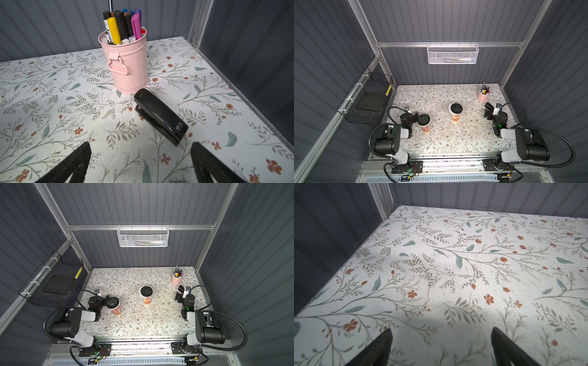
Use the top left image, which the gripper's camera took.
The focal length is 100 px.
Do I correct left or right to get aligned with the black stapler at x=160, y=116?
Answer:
right
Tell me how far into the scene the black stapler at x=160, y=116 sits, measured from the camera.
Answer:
15.8 cm
